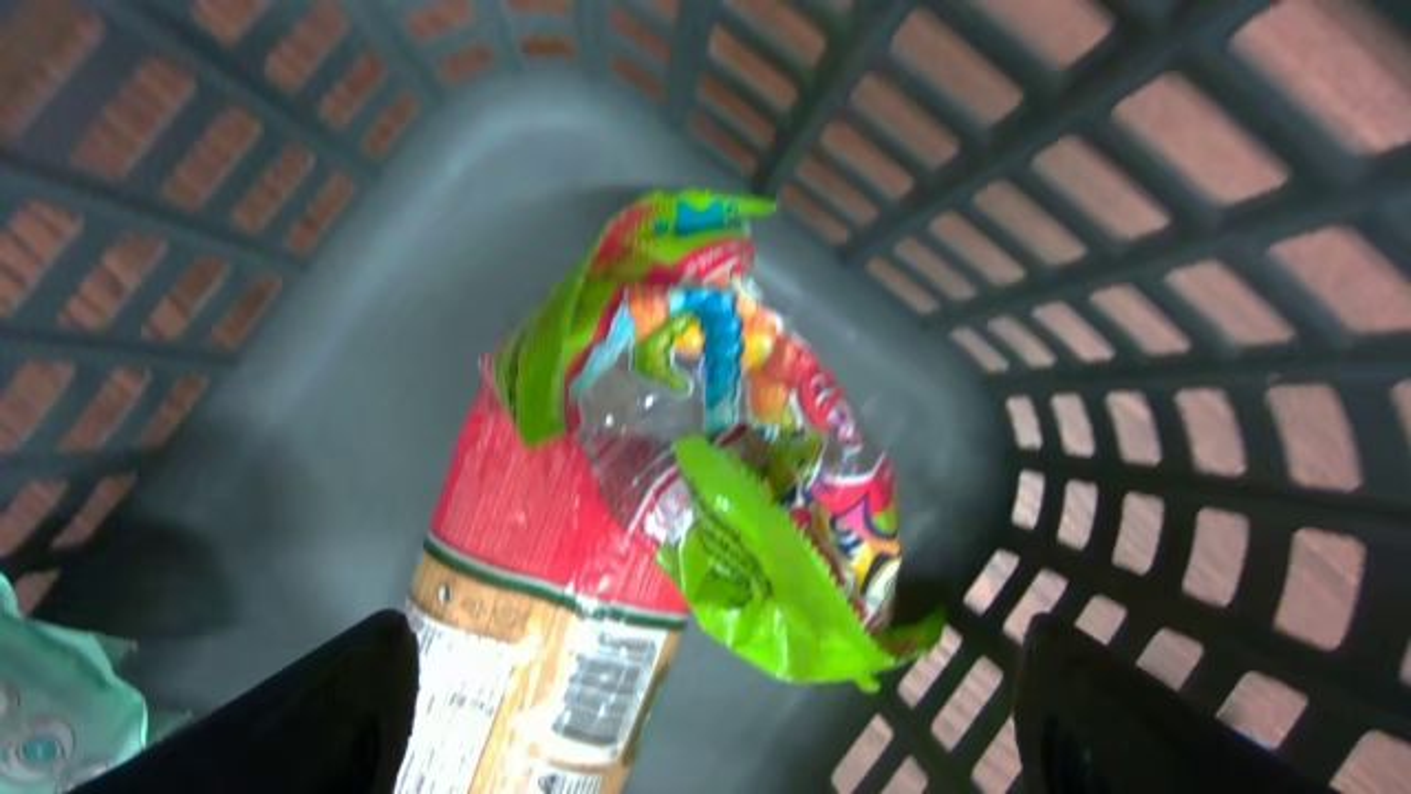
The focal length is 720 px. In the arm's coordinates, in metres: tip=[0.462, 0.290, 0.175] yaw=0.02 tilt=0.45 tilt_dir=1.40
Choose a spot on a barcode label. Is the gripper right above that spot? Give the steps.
Barcode label: pixel (614, 649)
Where the gripper would land: (663, 490)
Gap right in the image: about -0.015 m
Gap up in the image: about -0.045 m
Image right, in the arm's axes = (cos(yaw), sin(yaw)) = (cos(0.02), sin(0.02)) = (1.000, 0.020)
Image up, in the arm's axes = (-sin(yaw), cos(yaw)) = (-0.020, 1.000)
Move = gap right * image right + gap up * image up = -0.015 * (1.000, 0.020) + (-0.045) * (-0.020, 1.000) = (-0.014, -0.045) m
New position = tip + move = (0.462, 0.290) + (-0.014, -0.045) = (0.448, 0.245) m
Length of the move = sqrt((-0.014)^2 + (-0.045)^2) = 0.047 m
Lined up (within 0.02 m)? 0.047 >= 0.02, so no
